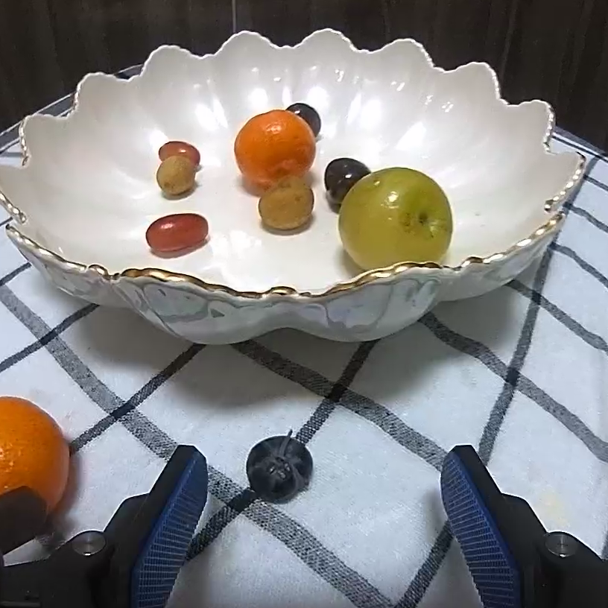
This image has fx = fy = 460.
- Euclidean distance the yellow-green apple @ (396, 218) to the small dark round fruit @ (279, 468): 10 cm
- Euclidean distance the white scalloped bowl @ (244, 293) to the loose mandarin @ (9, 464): 9 cm
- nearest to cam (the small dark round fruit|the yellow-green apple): The small dark round fruit
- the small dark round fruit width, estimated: 2 cm
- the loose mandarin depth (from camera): 11 cm
